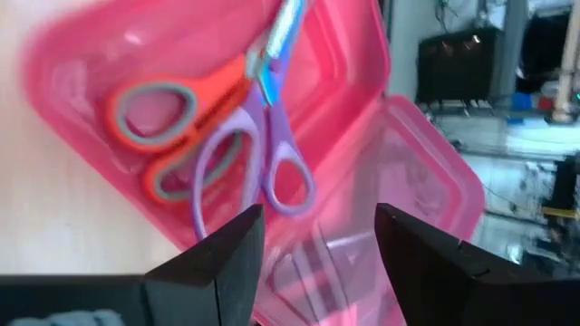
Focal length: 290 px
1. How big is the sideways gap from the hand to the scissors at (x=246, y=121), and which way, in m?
I'd say 0.038 metres left.
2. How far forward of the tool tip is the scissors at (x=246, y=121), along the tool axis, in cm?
8.0 centimetres ahead.
